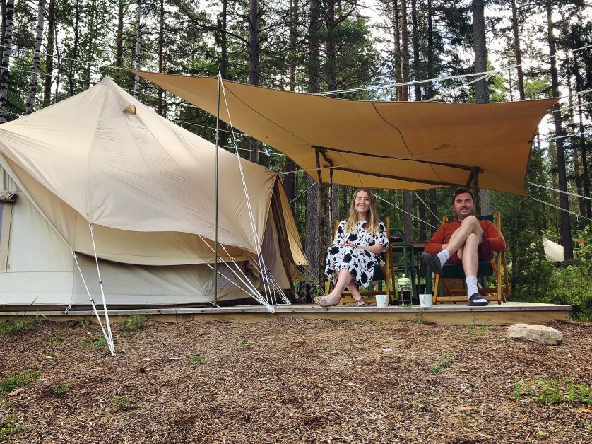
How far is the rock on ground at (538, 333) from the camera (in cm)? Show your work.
Edge pixels: (507, 329), (562, 338)
Actual span ≈ 31.9 cm
Span in pixels = sqrt((562 - 507)^2 + (338 - 329)^2) = 56 px
Focal length ≈ 500 px
Depth = focal length * actual span / span in pixels = 500 * 31.9 / 56 = 284.8 cm
